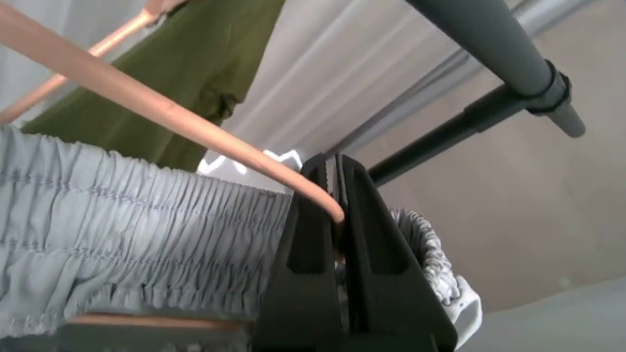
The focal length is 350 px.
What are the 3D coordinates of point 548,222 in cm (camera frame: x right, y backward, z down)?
(72.1, -106.6, 14.1)

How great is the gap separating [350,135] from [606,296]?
103.9 cm

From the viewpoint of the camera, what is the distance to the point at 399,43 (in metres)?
1.143

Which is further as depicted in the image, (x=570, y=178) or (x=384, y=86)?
(x=384, y=86)

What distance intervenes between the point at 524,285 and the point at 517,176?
35.0 centimetres

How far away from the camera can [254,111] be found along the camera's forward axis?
1.200m

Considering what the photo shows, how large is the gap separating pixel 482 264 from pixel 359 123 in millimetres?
762

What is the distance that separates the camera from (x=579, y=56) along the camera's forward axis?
1028 millimetres

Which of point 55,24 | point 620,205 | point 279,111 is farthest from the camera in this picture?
point 279,111

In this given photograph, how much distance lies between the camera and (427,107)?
1.327 meters

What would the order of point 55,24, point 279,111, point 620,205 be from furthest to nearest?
point 279,111, point 620,205, point 55,24

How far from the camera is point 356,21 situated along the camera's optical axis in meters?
0.979

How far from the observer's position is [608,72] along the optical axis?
985 mm

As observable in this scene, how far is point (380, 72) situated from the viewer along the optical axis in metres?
1.260

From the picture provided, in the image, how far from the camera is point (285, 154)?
5.264ft

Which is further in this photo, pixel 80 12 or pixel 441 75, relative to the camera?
pixel 441 75

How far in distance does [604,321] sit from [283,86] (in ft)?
3.937

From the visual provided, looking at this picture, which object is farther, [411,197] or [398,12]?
[411,197]

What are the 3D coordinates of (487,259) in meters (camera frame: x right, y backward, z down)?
(0.591, -1.178, 0.284)

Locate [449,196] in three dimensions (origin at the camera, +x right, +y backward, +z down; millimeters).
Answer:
(496, -1264, 74)

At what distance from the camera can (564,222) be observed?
1.039 m

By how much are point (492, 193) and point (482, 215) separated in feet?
0.279

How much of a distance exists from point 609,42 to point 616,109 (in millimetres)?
197
